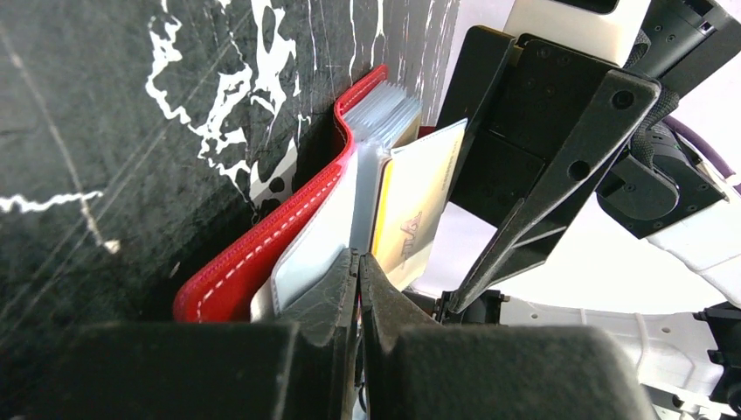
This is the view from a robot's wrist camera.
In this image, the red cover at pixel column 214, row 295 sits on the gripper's left.
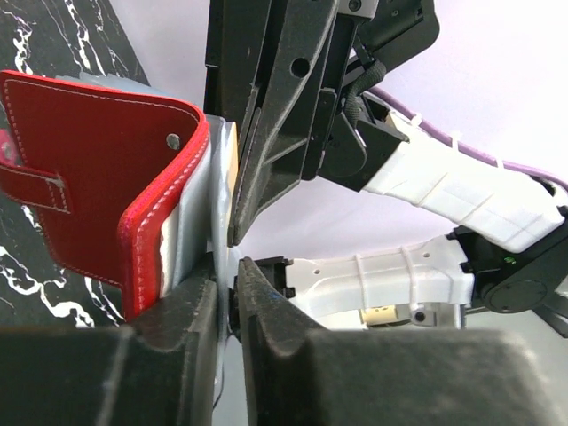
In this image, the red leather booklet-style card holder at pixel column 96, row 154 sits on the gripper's left.
